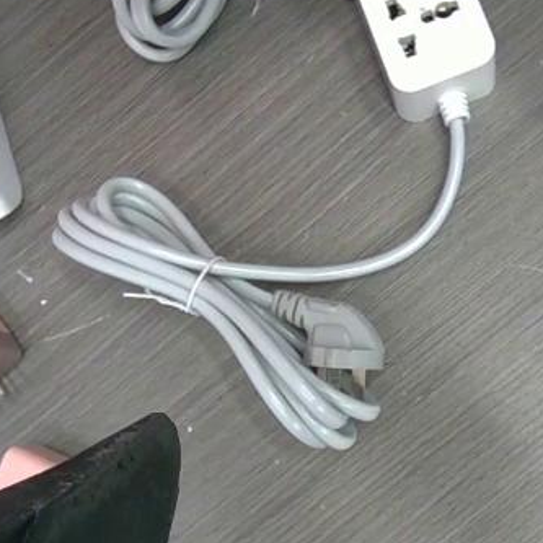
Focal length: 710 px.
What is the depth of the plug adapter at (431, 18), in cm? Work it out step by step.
Actual size: about 4.9 cm
Endpoints: (371, 40), (479, 1)
Apparent size = sqrt((479 - 371)^2 + (40 - 1)^2) = 115 px
Distance = focal length * actual size / apparent size = 710 * 4.9 / 115 = 30.3 cm
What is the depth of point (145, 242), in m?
0.30
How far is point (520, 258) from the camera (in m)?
0.32
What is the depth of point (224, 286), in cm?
30.7
